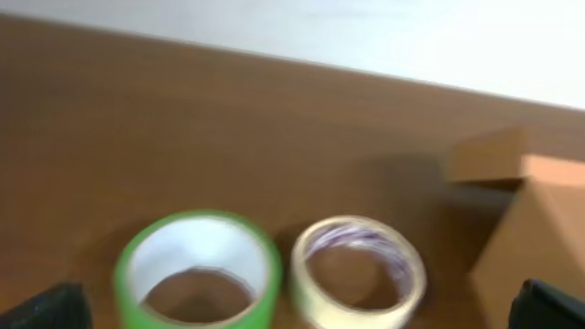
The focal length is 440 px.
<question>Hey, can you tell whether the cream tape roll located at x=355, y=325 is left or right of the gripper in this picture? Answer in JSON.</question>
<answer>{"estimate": "right"}</answer>
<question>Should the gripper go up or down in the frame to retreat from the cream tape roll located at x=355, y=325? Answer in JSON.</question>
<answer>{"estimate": "up"}</answer>
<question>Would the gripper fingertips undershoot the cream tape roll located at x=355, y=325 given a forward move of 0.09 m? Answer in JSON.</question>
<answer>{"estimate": true}</answer>
